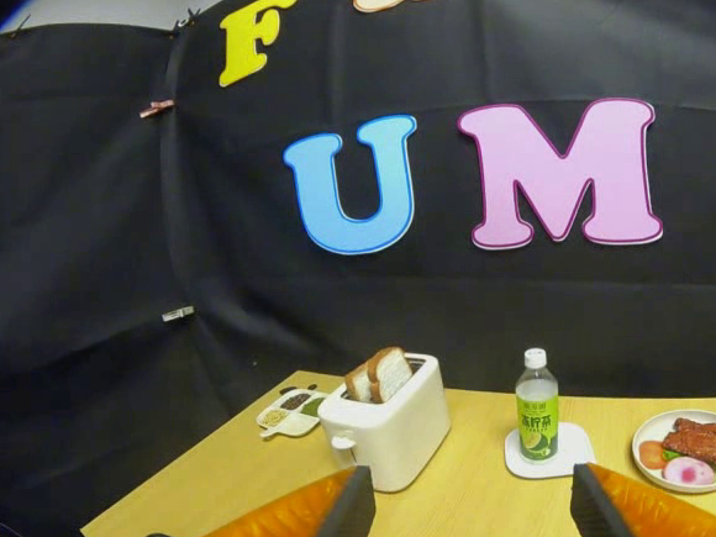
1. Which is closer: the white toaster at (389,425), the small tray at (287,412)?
the white toaster
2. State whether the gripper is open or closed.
Open
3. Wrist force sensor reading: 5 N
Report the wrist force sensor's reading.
The wrist force sensor reads 5 N.
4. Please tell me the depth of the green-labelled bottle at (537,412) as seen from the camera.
approx. 46.9 centimeters
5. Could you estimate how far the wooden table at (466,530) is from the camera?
approx. 39.9 centimeters
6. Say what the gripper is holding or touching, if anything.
Nothing
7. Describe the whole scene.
A light wooden table holds a white toaster with bread in it, a green-labelled bottle on a white coaster, a divided dish and a plate of food. Behind it hangs a black cloth with large colourful letters, including a yellow F, a blue U and a pink M. Two orange-and-black gripper fingers show at the bottom of the view.
